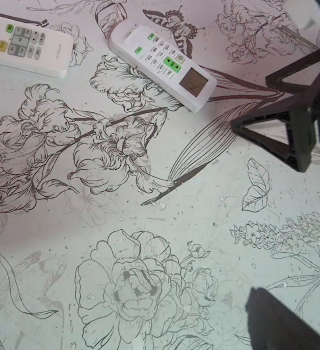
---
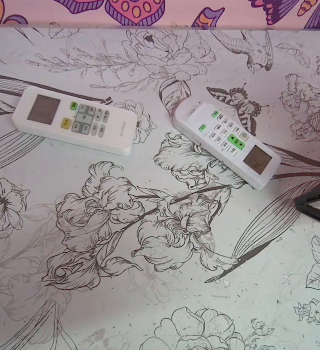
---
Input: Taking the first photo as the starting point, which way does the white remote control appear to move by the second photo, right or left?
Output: right
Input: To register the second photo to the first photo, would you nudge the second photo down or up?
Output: up
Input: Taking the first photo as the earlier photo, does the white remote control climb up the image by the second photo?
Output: no
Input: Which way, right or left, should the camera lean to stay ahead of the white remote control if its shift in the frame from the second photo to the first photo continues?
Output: left
